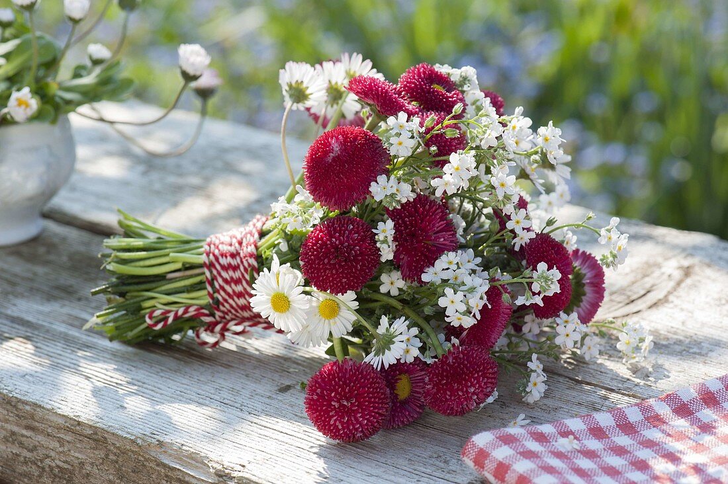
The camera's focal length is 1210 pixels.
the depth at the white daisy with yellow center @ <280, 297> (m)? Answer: Approx. 0.486 meters
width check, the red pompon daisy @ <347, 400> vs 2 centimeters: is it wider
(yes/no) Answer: Yes
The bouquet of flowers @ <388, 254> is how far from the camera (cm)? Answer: Approx. 48.2 centimeters
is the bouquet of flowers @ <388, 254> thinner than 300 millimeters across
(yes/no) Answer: Yes
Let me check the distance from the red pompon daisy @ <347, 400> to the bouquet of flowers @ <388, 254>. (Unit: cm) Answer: Approx. 6.0 centimeters
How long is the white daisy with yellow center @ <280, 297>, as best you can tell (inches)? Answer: Approx. 1.2 inches
